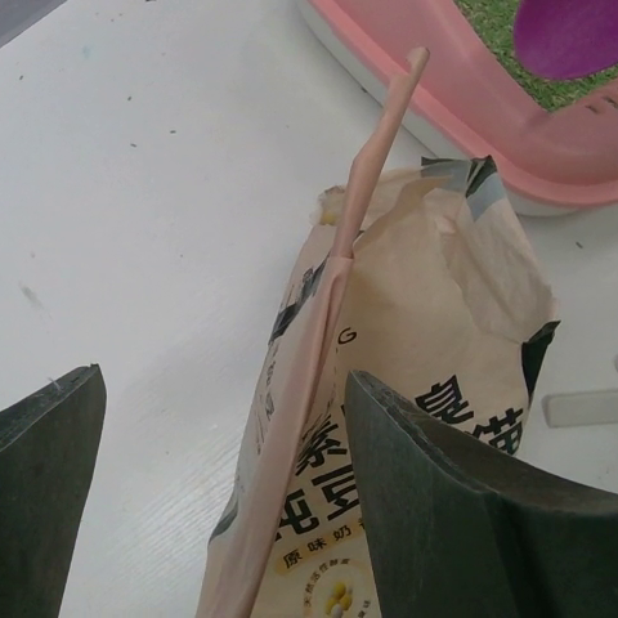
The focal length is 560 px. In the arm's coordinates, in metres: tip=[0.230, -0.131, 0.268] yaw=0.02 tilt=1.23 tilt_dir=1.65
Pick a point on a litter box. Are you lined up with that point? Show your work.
Litter box: at (582, 155)
Spot straight below the gripper: (305, 460)
Error right in the picture ≈ 0.177 m
Error up in the picture ≈ 0.165 m
Picture right, in the arm's axes = (cos(yaw), sin(yaw)) = (cos(0.02), sin(0.02)) = (1.000, 0.020)
Picture up, in the arm's axes = (-sin(yaw), cos(yaw)) = (-0.020, 1.000)
Move = error right × picture right + error up × picture up = 0.177 × (1.000, 0.020) + 0.165 × (-0.020, 1.000) = (0.174, 0.169) m
New position = tip + move = (0.230, -0.131) + (0.174, 0.169) = (0.404, 0.038) m
Length of the move = √(0.174² + 0.169²) = 0.243 m
Lined up (within 0.02 m)? 0.243 ≥ 0.02, so no
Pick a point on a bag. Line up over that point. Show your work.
Bag: at (419, 303)
Spot straight below the gripper: (305, 460)
Error right in the picture ≈ 0.058 m
Error up in the picture ≈ 0.035 m
Picture right, in the arm's axes = (cos(yaw), sin(yaw)) = (cos(0.02), sin(0.02)) = (1.000, 0.020)
Picture up, in the arm's axes = (-sin(yaw), cos(yaw)) = (-0.020, 1.000)
Move = error right × picture right + error up × picture up = 0.058 × (1.000, 0.020) + 0.035 × (-0.020, 1.000) = (0.057, 0.036) m
New position = tip + move = (0.230, -0.131) + (0.057, 0.036) = (0.287, -0.095) m
Length of the move = √(0.057² + 0.036²) = 0.067 m
Lined up to begin with (within 0.02 m)? 0.067 ≥ 0.02, so no
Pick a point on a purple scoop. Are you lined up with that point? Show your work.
Purple scoop: at (574, 35)
Spot straight below the gripper: (305, 460)
Error right in the picture ≈ 0.136 m
Error up in the picture ≈ 0.157 m
Picture right, in the arm's axes = (cos(yaw), sin(yaw)) = (cos(0.02), sin(0.02)) = (1.000, 0.020)
Picture up, in the arm's axes = (-sin(yaw), cos(yaw)) = (-0.020, 1.000)
Move = error right × picture right + error up × picture up = 0.136 × (1.000, 0.020) + 0.157 × (-0.020, 1.000) = (0.133, 0.160) m
New position = tip + move = (0.230, -0.131) + (0.133, 0.160) = (0.363, 0.029) m
Length of the move = √(0.133² + 0.160²) = 0.208 m
Lined up (within 0.02 m)? 0.208 ≥ 0.02, so no
